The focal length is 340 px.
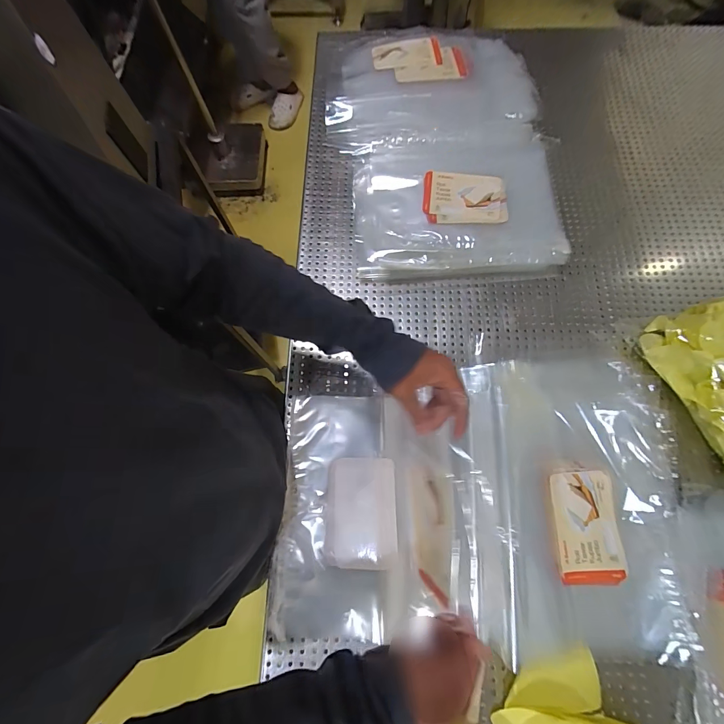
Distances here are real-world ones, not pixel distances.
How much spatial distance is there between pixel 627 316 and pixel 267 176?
1633 mm

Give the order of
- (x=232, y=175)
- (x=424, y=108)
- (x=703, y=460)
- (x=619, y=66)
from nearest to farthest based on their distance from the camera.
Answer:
(x=703, y=460) < (x=424, y=108) < (x=619, y=66) < (x=232, y=175)

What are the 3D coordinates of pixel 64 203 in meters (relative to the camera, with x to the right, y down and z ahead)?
(-0.176, -0.094, 0.201)

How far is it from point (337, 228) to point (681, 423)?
616mm

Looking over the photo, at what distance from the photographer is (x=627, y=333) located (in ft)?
1.74

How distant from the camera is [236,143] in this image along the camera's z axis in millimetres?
1489

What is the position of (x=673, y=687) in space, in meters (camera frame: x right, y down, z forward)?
(0.368, 0.386, 0.403)

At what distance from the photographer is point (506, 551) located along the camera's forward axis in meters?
0.41

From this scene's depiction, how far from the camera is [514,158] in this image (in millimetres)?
556

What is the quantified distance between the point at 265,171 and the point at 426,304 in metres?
1.46

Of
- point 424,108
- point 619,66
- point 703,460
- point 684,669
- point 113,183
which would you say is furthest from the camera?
point 619,66

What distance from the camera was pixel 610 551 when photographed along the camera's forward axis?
1.447ft

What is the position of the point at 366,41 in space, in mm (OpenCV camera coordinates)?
(9, -641, 680)

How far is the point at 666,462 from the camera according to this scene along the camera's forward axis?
1.414 ft

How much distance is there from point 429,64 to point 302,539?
32.39 inches

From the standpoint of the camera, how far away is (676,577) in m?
0.42

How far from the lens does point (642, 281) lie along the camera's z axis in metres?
0.72

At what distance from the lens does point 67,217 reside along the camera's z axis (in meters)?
0.20

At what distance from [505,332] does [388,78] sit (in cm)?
51.4

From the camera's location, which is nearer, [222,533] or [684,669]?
[222,533]

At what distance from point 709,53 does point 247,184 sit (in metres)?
1.49

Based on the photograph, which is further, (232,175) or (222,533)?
(232,175)
